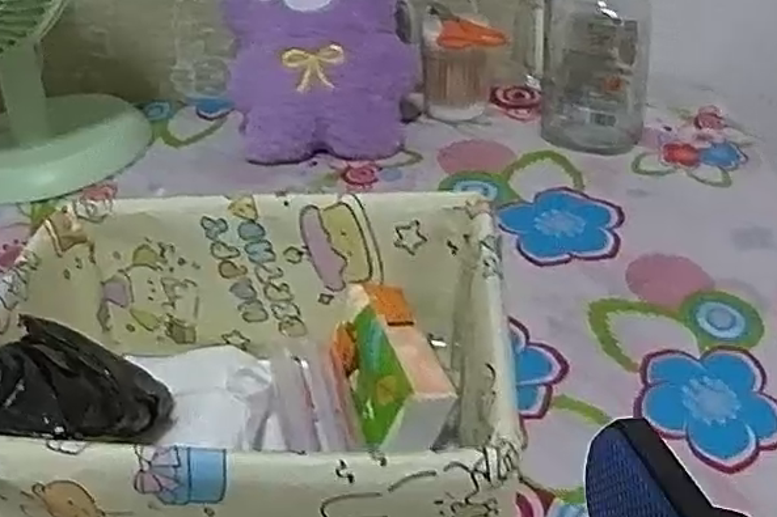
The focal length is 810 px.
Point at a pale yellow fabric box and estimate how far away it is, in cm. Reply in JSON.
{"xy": [241, 515], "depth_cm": 22.9}
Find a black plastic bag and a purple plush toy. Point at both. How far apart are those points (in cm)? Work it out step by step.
Black plastic bag: at (58, 384), depth: about 25.3 cm
Purple plush toy: at (313, 30), depth: about 57.1 cm
Gap across the image: about 20.7 cm
Depth gap = 57.1 - 25.3 = 31.8 cm
Straight-line distance = sqrt(gap across the image^2 + depth gap^2) = sqrt(20.7^2 + 31.8^2) = 37.9 cm
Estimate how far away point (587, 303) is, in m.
0.416
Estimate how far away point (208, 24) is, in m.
0.704
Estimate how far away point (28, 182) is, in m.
0.598
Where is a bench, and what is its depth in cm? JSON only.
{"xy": [752, 488], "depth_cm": 28.9}
